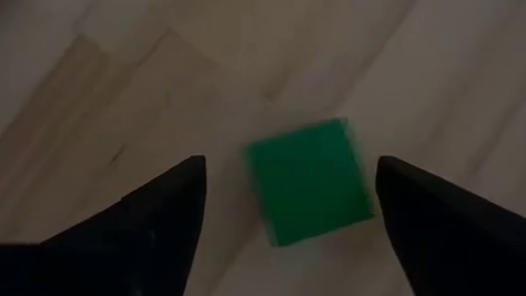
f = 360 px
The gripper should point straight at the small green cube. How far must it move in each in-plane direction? Right by 0.002 m, then up by 0.008 m
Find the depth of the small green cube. 0.098 m
